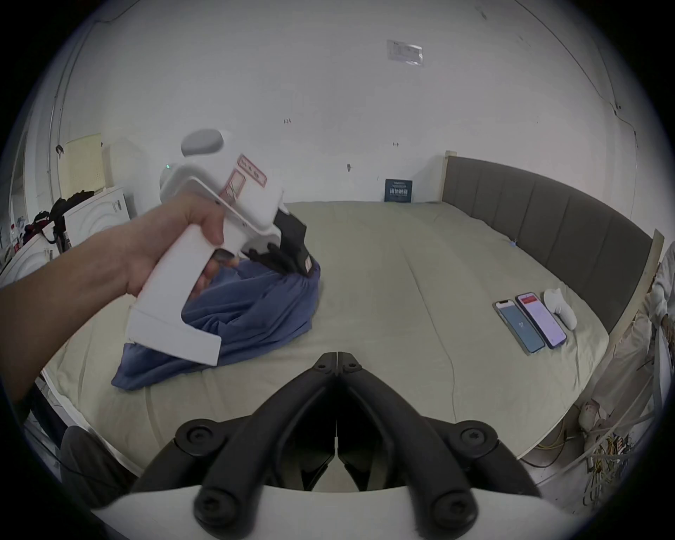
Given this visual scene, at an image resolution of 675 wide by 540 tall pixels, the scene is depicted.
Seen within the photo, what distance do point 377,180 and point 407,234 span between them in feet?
2.057

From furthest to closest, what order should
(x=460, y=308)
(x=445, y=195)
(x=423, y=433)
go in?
(x=445, y=195)
(x=460, y=308)
(x=423, y=433)

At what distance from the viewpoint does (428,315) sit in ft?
1.102

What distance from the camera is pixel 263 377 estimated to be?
0.237 m

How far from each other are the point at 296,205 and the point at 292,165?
269 millimetres

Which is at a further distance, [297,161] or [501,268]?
[297,161]

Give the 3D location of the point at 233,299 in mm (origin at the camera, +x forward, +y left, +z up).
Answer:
(326, 186, -52)

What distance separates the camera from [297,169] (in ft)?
3.374

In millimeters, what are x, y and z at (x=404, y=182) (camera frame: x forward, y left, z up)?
(1108, -413, 542)

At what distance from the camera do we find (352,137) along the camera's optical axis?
95.4 cm

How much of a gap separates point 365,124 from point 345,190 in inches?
16.14

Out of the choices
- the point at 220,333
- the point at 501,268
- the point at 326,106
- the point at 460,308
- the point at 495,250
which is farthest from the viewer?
the point at 326,106

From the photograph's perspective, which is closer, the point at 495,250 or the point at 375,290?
the point at 375,290

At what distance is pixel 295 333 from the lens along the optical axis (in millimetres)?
299

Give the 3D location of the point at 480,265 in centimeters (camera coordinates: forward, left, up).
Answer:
(46.3, -39.7, 1.2)

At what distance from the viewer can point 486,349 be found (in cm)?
25.9

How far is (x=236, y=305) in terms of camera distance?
1.042ft

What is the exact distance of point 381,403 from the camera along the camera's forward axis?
0.063m

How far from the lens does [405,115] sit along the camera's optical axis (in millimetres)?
882

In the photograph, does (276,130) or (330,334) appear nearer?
(330,334)

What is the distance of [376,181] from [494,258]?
0.825 m

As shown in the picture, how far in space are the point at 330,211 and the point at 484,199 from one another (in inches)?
27.93

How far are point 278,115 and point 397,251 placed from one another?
98.7 cm
